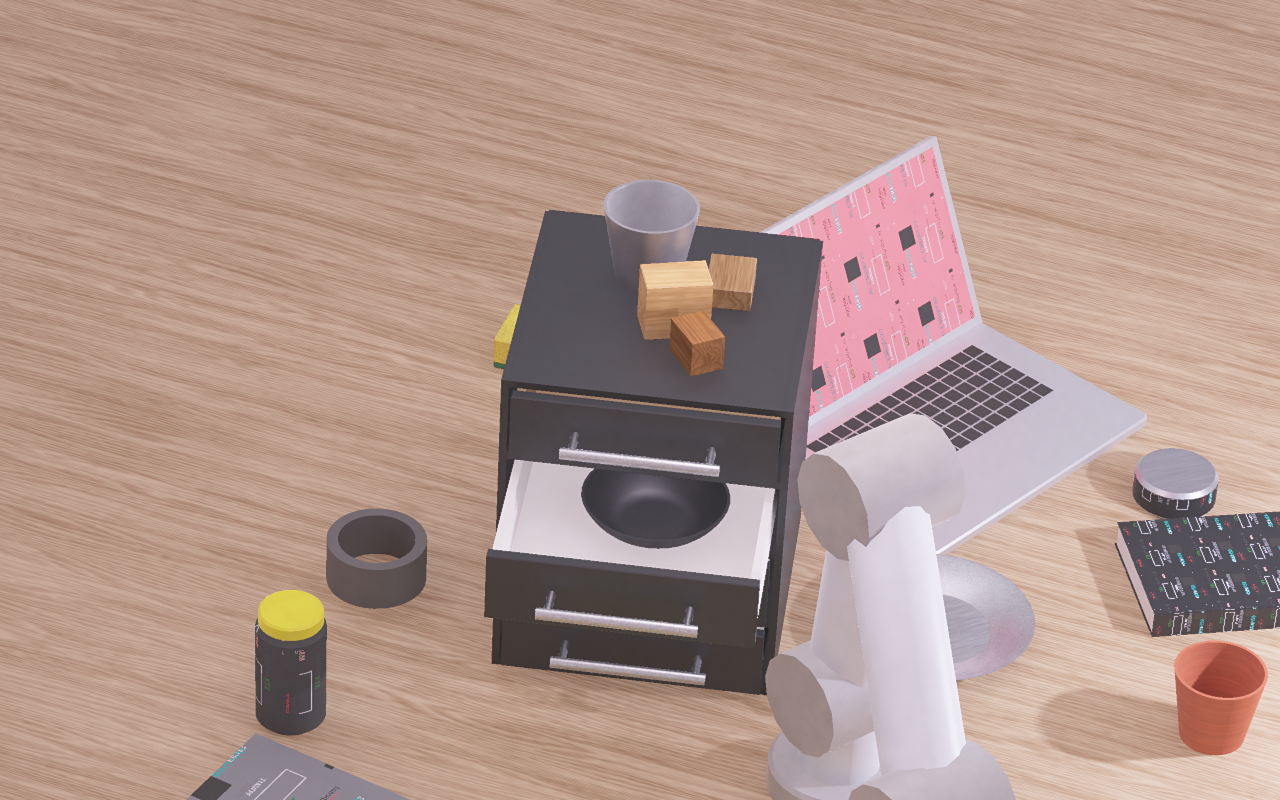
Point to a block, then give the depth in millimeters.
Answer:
[697, 343], 4358 millimeters

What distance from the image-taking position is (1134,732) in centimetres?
451.6

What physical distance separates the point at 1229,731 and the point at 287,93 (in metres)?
1.464

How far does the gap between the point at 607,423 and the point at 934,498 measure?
0.348 meters

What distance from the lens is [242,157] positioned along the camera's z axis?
17.232 feet

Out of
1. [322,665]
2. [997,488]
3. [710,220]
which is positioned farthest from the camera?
[710,220]

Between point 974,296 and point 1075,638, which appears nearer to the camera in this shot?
point 1075,638

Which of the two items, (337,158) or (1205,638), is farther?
(337,158)

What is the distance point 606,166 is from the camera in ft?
17.293

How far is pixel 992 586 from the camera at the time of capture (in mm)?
4664

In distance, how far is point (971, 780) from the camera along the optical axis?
406.9 centimetres

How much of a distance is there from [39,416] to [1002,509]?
3.235ft

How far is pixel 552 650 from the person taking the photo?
452.2 centimetres

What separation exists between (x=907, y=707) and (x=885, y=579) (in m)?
0.118

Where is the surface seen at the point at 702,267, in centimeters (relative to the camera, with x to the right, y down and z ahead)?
(5.8, -12.3, 441.6)

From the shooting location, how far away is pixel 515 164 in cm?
526.6

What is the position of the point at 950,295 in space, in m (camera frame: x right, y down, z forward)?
(0.328, -0.110, 5.001)

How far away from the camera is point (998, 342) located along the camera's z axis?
500.8 centimetres
